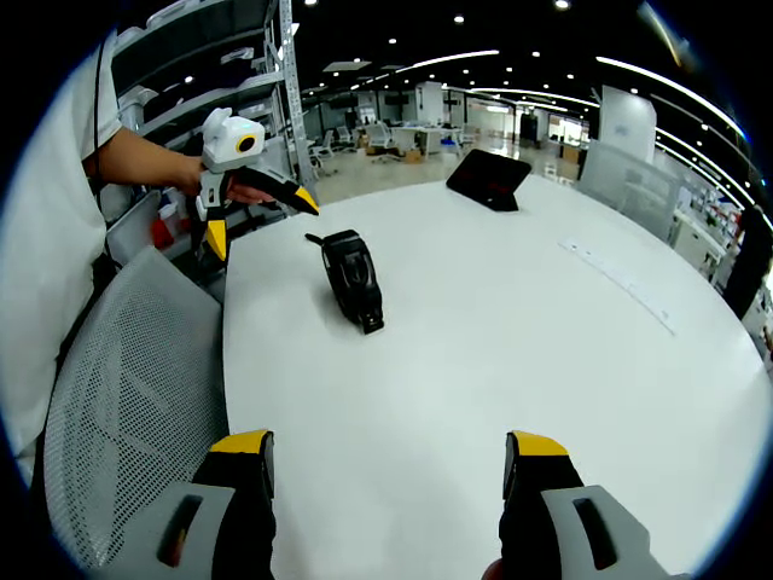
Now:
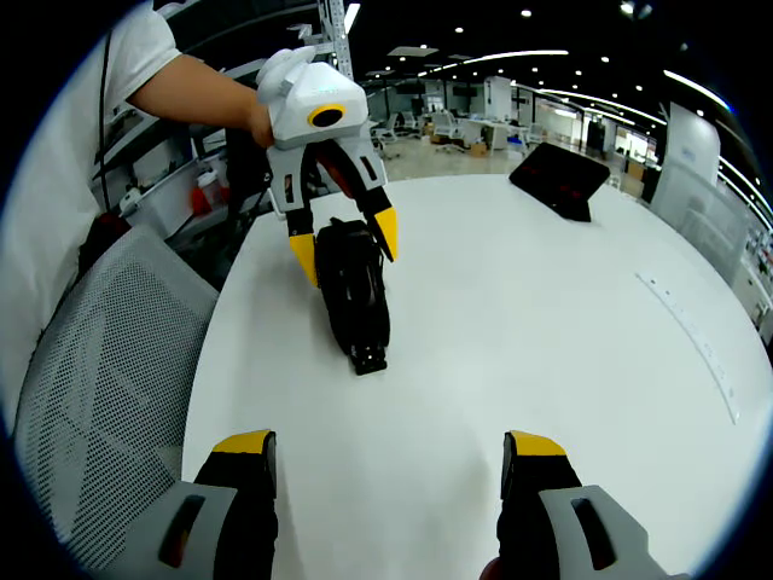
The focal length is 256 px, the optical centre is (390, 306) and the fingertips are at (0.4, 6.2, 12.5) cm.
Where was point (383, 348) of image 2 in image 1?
[381, 314]
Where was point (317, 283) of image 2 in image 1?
[327, 275]
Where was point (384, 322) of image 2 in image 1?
[378, 295]
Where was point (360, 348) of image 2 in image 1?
[363, 315]
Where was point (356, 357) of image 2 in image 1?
[364, 322]
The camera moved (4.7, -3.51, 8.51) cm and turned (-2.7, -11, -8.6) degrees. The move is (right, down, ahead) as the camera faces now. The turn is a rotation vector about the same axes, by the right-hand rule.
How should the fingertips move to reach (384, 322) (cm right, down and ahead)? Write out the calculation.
Same point in image 1: (378, 295)
Lens distortion: small
Corrected for the turn = (378, 295) rotated by (2.7, 11, 8.6) degrees = (430, 285)
Parallax in x = 430 - 384 = 46 px
Pixels from centre = 430 - 390 = 40 px
Depth = (focal length · move right - pixels from centre · move ahead) / parallax = (256 · 4.7 - 40 · 8.51) / 46 = (1203.2 - 340.4) / 46 = 862.8 / 46 = 18.8 cm
Right of the camera = (x - centre x) · depth / focal length = (384 - 390) · 18.8 / 256 = -0.4 cm
Down from the camera = (y - centre y) · depth / focal length = (322 - 306) · 18.8 / 256 = 1.2 cm
From the fingertips = (right, down, depth) - fingertips = (-0.4, 1.2, 18.8) - (0.4, 6.2, 12.5) = (-0.8, -5.0, 6.3) cm
Would closing now pinch that exact spot? no
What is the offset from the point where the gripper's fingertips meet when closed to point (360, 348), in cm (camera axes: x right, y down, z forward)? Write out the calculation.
Same point in image 1: (363, 315)
Lens distortion: small
Corrected for the turn = (363, 315) rotated by (2.7, 11, 8.6) degrees = (412, 302)
Parallax in x = 412 - 360 = 52 px
Pixels from centre = 412 - 390 = 22 px
Depth = (focal length · move right - pixels from centre · move ahead) / parallax = (256 · 4.7 - 22 · 8.51) / 52 = (1203.2 - 187.22) / 52 = 1015.98 / 52 = 19.5 cm
Right of the camera = (x - centre x) · depth / focal length = (360 - 390) · 19.5 / 256 = -2.3 cm
Down from the camera = (y - centre y) · depth / focal length = (348 - 306) · 19.5 / 256 = 3.2 cm
From the fingertips = (right, down, depth) - fingertips = (-2.3, 3.2, 19.5) - (0.4, 6.2, 12.5) = (-2.7, -3.0, 7.0) cm
Would closing now pinch that exact spot? no
